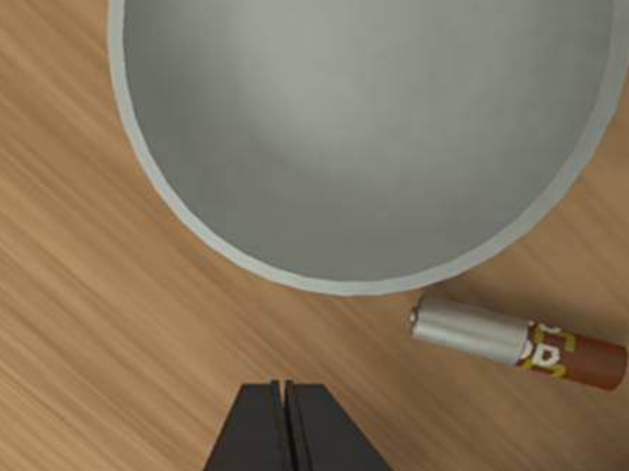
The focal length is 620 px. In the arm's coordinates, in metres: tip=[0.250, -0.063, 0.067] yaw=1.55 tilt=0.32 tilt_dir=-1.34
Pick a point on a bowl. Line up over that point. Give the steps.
Bowl: pixel (367, 107)
Where the gripper would land: (331, 267)
Offset right in the image ~ 0.004 m
Offset up in the image ~ 0.038 m
Image right, in the arm's axes = (cos(yaw), sin(yaw)) = (cos(1.55), sin(1.55)) = (0.021, 1.000)
Image up, in the arm's axes = (-sin(yaw), cos(yaw)) = (-1.000, 0.021)
Move = offset right * image right + offset up * image up = 0.004 * (0.021, 1.000) + 0.038 * (-1.000, 0.021) = (-0.038, 0.005) m
Target = tip + move = (0.250, -0.063) + (-0.038, 0.005) = (0.212, -0.058) m
Distance to move = sqrt((-0.038)**2 + 0.005**2) = 0.038 m
Already lined up (within 0.02 m)? 0.038 >= 0.02, so no
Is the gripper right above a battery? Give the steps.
Battery: pixel (519, 342)
Where the gripper would land: (331, 267)
Offset right in the image ~ 0.043 m
Offset up in the image ~ -0.006 m
Image right, in the arm's axes = (cos(yaw), sin(yaw)) = (cos(1.55), sin(1.55)) = (0.021, 1.000)
Image up, in the arm's axes = (-sin(yaw), cos(yaw)) = (-1.000, 0.021)
Move = offset right * image right + offset up * image up = 0.043 * (0.021, 1.000) + (-0.006) * (-1.000, 0.021) = (0.007, 0.043) m
Target = tip + move = (0.250, -0.063) + (0.007, 0.043) = (0.257, -0.020) m
Distance to move = sqrt(0.007**2 + 0.043**2) = 0.044 m
Lined up (within 0.02 m)? 0.044 >= 0.02, so no
